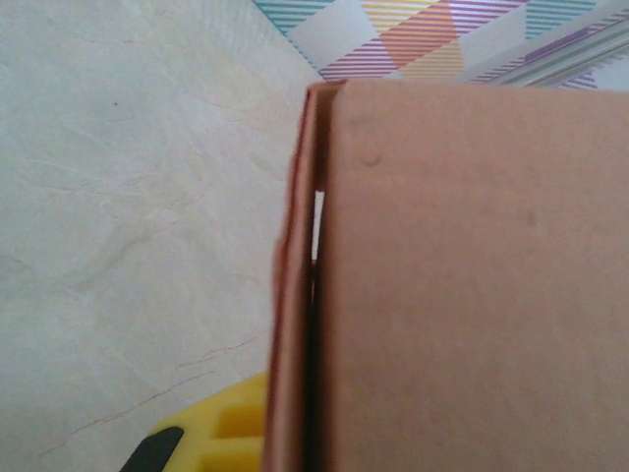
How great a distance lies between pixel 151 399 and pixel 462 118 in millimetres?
140

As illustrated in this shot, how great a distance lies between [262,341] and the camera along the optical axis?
0.213 m

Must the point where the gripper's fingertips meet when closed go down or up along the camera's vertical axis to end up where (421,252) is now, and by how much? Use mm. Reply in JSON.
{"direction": "up", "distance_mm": 33}

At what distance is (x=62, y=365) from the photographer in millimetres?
120

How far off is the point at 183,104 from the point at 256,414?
19.1cm

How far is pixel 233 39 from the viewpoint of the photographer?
0.982ft

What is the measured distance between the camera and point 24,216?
123mm

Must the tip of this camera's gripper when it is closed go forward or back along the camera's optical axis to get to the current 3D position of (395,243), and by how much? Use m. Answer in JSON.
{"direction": "back", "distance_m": 0.038}

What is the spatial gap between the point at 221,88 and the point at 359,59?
31.8 cm

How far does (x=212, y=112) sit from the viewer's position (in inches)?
9.48

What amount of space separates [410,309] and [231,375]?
0.152m

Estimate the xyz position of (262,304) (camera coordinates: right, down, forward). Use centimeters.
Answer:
(-2.7, 3.9, 22.4)

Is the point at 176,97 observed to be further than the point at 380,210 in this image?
Yes

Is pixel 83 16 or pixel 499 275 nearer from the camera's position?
pixel 499 275

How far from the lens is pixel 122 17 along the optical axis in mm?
194

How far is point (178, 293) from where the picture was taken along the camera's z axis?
0.559 feet

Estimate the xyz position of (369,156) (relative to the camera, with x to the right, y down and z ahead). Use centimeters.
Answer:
(0.9, -1.3, 6.1)

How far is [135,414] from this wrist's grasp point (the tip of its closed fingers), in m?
0.080

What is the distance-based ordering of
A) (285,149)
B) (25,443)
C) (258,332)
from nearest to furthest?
(25,443) < (258,332) < (285,149)

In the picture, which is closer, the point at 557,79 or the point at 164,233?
the point at 164,233

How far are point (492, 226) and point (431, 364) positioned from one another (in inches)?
0.87

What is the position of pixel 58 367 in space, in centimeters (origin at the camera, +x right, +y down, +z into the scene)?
(-7.8, 4.0, 11.8)

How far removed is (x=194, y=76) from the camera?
9.27 inches

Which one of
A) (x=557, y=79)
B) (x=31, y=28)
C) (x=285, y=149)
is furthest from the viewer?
(x=557, y=79)

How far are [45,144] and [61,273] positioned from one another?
4.8 centimetres

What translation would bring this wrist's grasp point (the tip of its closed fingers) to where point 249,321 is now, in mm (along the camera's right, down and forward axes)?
(-33, 10, 115)

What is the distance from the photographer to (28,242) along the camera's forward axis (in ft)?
0.400
